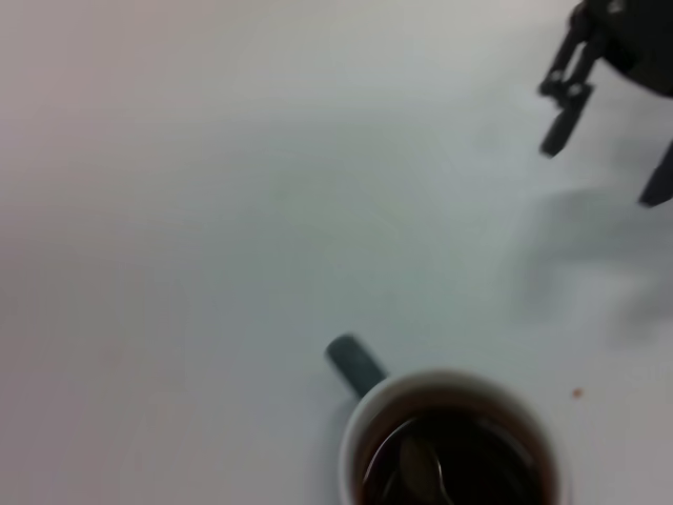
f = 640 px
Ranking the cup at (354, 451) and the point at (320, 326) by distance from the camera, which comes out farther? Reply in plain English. Of the pair the cup at (354, 451) and the point at (320, 326), the one farther out is the point at (320, 326).
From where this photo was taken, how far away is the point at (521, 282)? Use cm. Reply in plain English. The point at (521, 282) is at a depth of 34.1 cm.
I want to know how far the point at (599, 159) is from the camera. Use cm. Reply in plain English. The z-distance from the camera to the point at (599, 159) is 36.4 cm.
